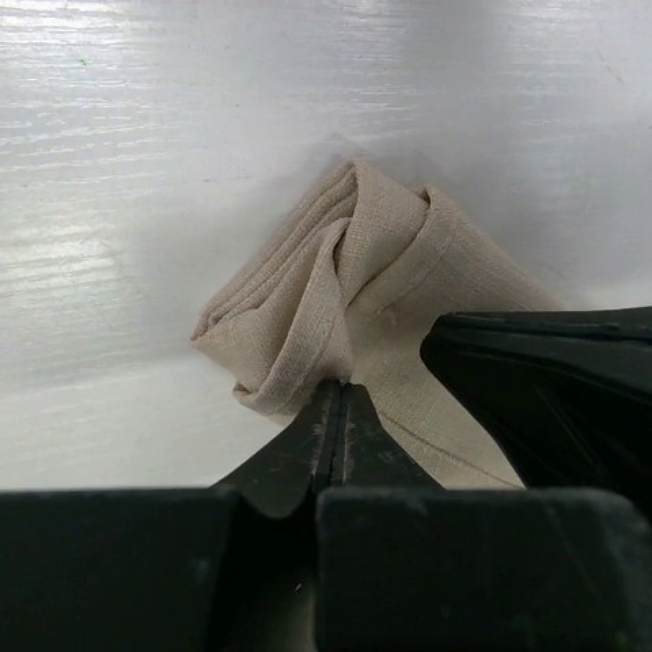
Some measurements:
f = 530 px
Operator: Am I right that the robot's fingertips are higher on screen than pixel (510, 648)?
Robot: yes
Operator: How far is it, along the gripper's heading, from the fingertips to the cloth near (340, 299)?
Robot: 1.2 cm
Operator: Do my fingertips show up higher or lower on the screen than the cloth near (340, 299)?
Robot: lower
